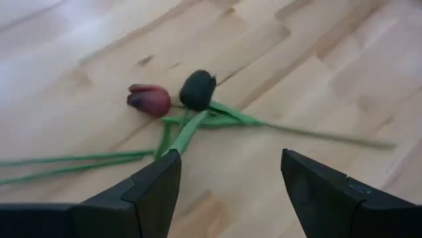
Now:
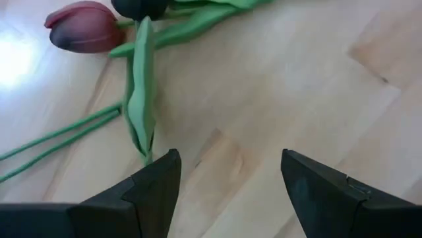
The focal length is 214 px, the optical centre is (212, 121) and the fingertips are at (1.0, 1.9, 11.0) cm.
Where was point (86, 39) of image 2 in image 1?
[149, 105]
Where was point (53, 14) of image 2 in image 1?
[139, 85]
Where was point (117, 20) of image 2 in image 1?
[170, 104]
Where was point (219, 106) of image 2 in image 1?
[213, 175]
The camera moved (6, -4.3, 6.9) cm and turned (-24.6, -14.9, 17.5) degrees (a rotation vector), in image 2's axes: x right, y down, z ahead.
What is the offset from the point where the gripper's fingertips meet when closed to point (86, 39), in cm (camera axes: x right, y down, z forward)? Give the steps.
Match in image 1: (149, 105)
Lens distortion: small
With the camera's turn undone = (149, 105) rotated by (24.6, 14.9, -17.5) degrees = (186, 21)
Shift in x = 186 - 86 = 100 px
Pixels from centre = 186 - 212 = -26 px
Depth = (focal length × move right - pixels from centre × move ahead) / shift = (214 × 6 - (-26) × 6.9) / 100 = (1284 - (-179.4)) / 100 = 1463.4 / 100 = 14.6 cm
Right of the camera ≈ -8.8 cm
Down from the camera ≈ -5.6 cm
Offset = (right, down, depth) - fingertips = (-8.8, -5.6, 14.6) - (1.0, 1.9, 11.0) = (-9.8, -7.5, 3.6) cm
Between the fingers? no
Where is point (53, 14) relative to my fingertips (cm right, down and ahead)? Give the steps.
Match in image 1: (139, 85)
Lens distortion: small
With the camera's turn undone = (139, 85) rotated by (24.6, 14.9, -17.5) degrees = (168, 3)
Shift in x = 168 - 53 = 115 px
Pixels from centre = 168 - 212 = -44 px
Depth = (focal length × move right - pixels from centre × move ahead) / shift = (214 × 6 - (-44) × 6.9) / 115 = (1284 - (-303.6)) / 115 = 1587.6 / 115 = 13.8 cm
Right of the camera = (x - centre x) × depth / focal length = (53 - 212) × 13.8 / 214 = -10.3 cm
Down from the camera = (y - centre y) × depth / focal length = (14 - 121) × 13.8 / 214 = -6.9 cm
Offset = (right, down, depth) - fingertips = (-10.3, -6.9, 13.8) - (1.0, 1.9, 11.0) = (-11.3, -8.8, 2.8) cm
Between the fingers? no
